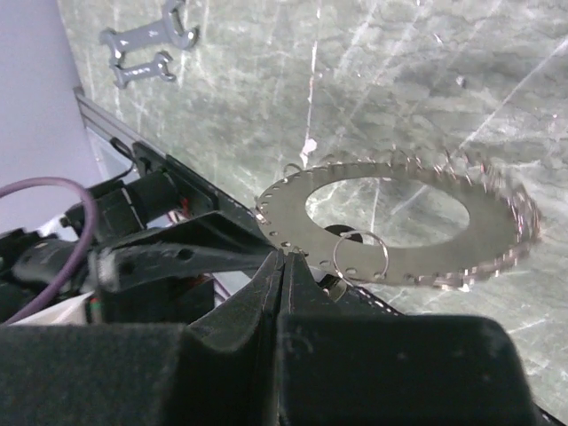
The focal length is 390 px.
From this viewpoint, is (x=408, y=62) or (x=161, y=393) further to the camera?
(x=408, y=62)

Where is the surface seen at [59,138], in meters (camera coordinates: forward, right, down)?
(0.717, -0.407, -0.135)

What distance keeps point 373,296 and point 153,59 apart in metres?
0.375

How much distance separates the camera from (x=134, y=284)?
22.0cm

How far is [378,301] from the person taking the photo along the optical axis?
382 millimetres

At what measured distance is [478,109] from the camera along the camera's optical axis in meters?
0.230

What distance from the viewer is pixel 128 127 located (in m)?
0.619

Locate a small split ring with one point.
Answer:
(359, 258)

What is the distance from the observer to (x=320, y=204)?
0.376 metres

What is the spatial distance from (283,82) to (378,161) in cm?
11.2

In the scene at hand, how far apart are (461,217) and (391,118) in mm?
88

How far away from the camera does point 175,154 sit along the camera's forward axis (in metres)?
0.547

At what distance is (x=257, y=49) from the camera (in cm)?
34.0

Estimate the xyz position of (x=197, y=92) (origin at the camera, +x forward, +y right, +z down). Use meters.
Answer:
(0.437, -0.097, -0.135)

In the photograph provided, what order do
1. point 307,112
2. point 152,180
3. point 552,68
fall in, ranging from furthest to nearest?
point 152,180 → point 307,112 → point 552,68

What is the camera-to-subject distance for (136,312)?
23.8cm

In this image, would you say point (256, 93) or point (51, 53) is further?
point (51, 53)

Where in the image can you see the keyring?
(488,222)

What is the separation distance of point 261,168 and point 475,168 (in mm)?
227
